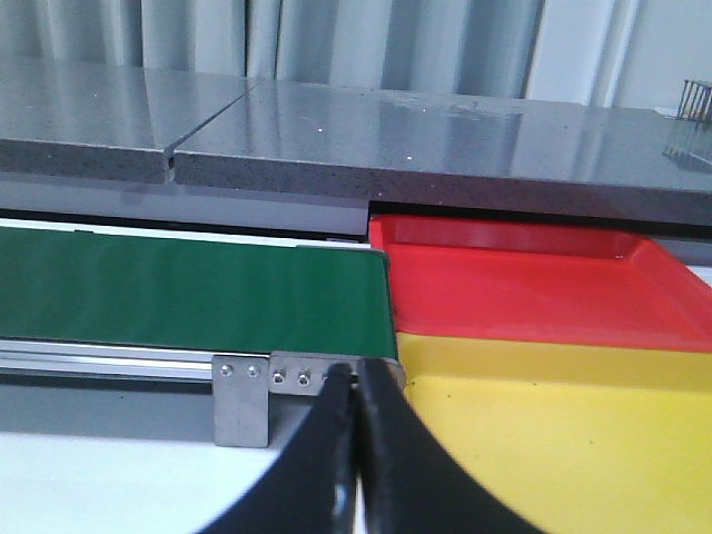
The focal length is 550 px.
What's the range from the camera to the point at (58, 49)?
50.5 inches
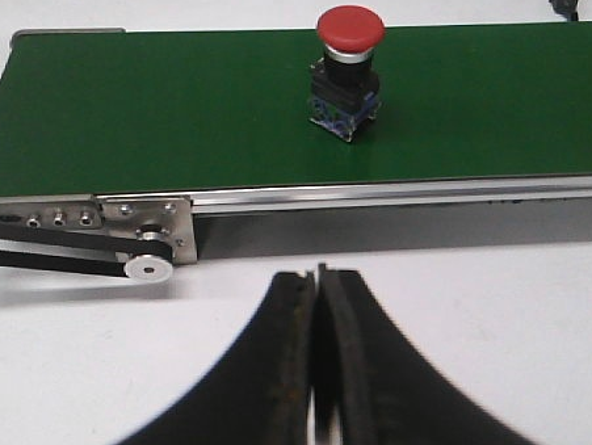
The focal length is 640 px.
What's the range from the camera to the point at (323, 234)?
17.4 inches
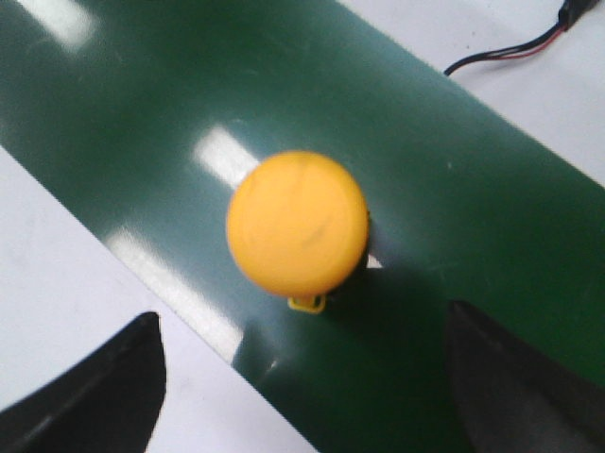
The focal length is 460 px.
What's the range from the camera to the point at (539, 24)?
10.4 inches
